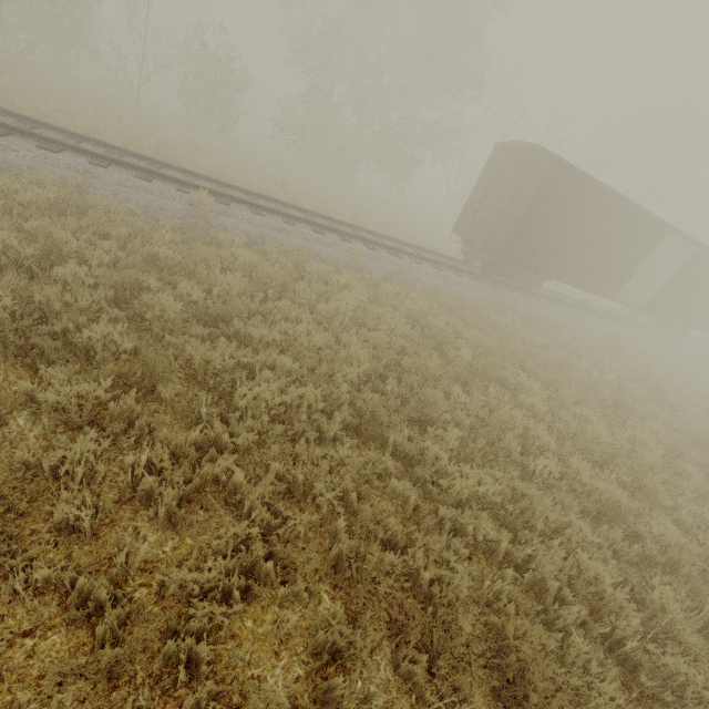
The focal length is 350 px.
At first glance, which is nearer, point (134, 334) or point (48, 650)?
point (48, 650)

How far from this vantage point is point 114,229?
7012mm

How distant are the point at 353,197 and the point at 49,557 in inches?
967

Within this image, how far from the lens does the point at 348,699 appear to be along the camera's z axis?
2.45m

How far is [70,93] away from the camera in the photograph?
16203 millimetres

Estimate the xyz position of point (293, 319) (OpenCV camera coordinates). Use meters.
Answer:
(-1.22, -0.69, 7.04)

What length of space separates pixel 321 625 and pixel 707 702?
12.3 ft

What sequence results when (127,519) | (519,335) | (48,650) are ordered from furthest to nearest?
(519,335), (127,519), (48,650)

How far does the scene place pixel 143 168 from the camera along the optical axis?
31.1ft

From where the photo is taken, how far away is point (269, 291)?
24.3ft

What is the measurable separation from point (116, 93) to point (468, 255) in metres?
24.1

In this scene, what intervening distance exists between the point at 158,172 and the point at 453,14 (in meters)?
24.2

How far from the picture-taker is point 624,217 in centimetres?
1407

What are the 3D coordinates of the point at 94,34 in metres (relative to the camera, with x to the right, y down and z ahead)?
(-15.09, -18.57, 20.59)

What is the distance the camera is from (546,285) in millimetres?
24234

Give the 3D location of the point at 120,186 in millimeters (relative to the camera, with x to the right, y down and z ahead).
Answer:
(-5757, -4124, 8711)

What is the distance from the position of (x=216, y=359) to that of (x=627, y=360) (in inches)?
618

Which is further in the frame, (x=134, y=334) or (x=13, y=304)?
(x=134, y=334)

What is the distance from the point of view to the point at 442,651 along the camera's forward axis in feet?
10.1

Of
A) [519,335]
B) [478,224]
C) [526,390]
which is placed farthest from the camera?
[478,224]

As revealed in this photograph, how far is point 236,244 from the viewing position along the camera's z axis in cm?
867

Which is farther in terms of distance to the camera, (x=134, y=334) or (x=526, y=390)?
(x=526, y=390)
